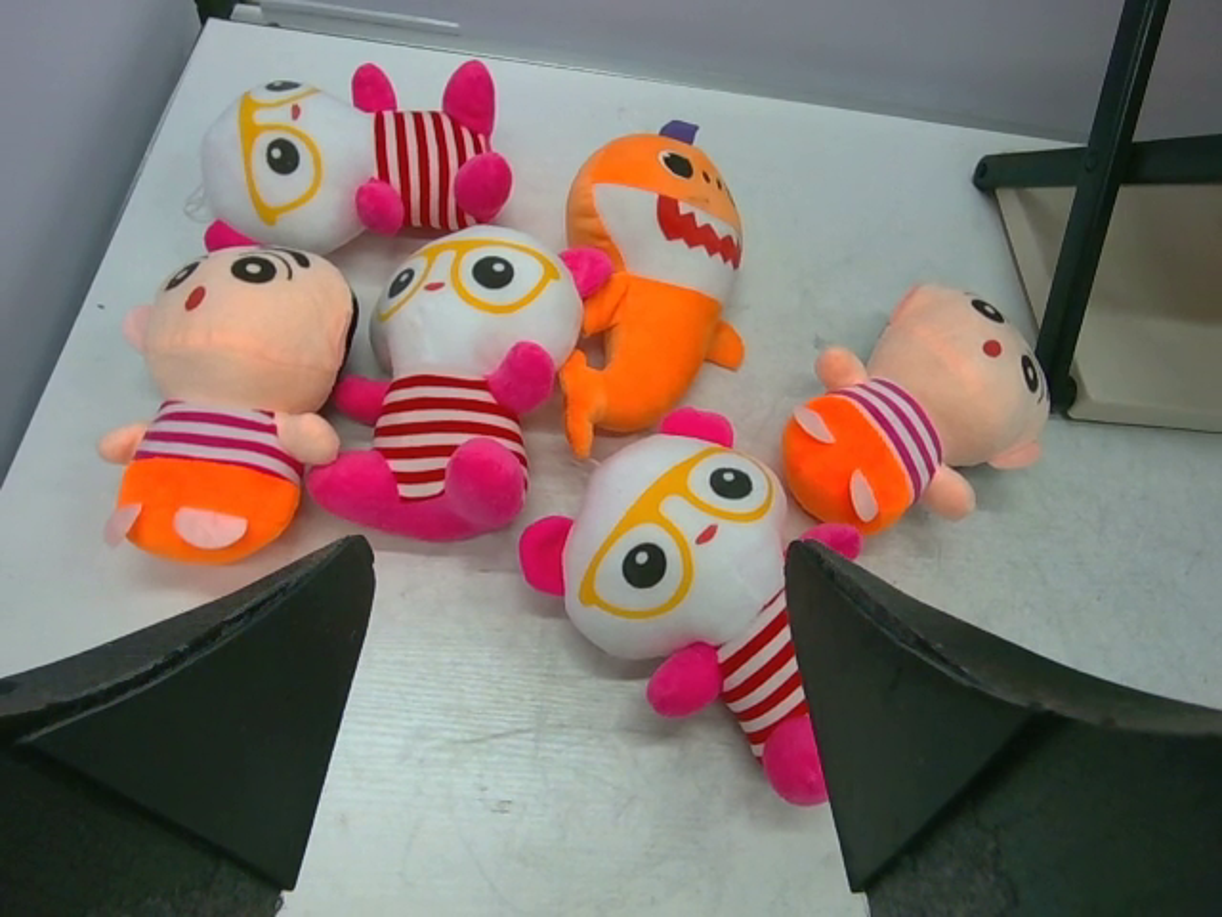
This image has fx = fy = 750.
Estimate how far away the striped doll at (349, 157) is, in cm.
46.1
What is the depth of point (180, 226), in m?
0.494
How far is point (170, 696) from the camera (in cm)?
8.1
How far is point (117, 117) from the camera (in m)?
0.519
